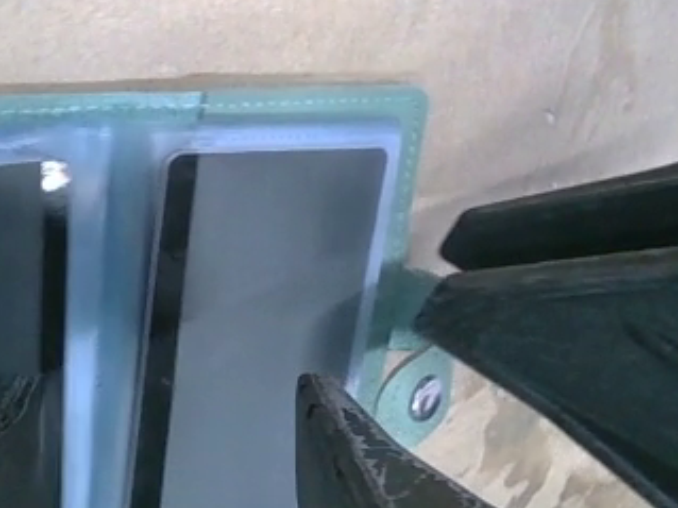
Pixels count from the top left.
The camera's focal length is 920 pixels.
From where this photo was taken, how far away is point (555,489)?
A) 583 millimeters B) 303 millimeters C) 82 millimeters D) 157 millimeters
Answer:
B
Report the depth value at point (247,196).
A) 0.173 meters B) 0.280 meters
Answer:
A
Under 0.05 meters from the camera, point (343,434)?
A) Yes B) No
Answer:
B
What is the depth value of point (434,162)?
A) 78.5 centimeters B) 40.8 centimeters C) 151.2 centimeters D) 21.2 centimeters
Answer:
D
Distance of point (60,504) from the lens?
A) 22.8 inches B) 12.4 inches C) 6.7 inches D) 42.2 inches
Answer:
C
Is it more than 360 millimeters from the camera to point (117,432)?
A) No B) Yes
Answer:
A
